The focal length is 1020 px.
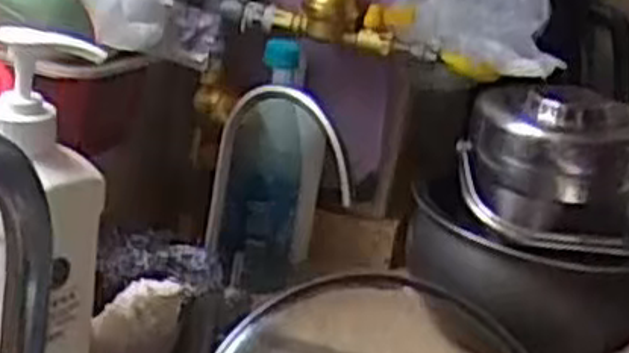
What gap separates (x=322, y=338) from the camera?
35.61 inches

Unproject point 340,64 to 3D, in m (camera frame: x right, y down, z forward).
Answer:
(0.023, -0.101, 0.930)

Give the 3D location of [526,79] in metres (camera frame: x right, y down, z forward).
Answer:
(0.178, -0.082, 0.874)

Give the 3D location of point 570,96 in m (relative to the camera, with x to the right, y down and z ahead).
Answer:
(0.213, -0.067, 0.867)

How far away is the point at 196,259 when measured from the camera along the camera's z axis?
774mm

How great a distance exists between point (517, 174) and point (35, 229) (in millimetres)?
470

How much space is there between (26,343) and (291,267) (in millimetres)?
474

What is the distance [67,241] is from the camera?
619 millimetres

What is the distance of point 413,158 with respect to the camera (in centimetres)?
101.0

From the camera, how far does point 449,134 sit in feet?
3.238

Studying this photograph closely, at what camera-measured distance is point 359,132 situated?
98.2 cm

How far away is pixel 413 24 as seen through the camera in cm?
91.9

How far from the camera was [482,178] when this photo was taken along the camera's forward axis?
876 mm

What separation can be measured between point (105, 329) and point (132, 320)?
2.0 centimetres

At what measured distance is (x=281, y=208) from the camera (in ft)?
3.070

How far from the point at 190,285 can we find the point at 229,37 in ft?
0.934

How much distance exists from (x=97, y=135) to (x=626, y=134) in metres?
0.435
